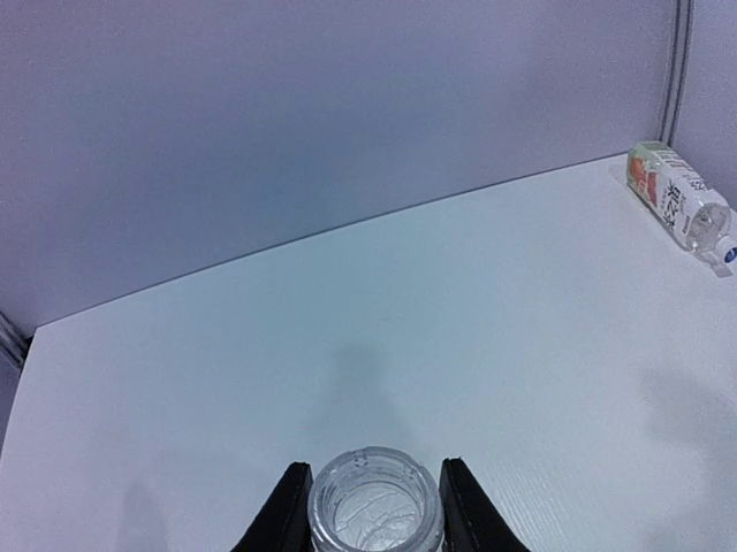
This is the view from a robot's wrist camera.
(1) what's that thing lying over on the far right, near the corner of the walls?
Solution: a clear bottle with a label
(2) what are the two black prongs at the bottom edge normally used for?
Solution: they're used for gripping and holding objects.
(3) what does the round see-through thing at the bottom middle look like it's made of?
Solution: it looks like it's made of clear plastic.
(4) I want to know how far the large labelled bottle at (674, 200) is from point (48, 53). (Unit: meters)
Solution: ~0.731 m
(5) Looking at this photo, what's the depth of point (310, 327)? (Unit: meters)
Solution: ~0.397 m
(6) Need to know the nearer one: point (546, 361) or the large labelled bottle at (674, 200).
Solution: Point (546, 361)
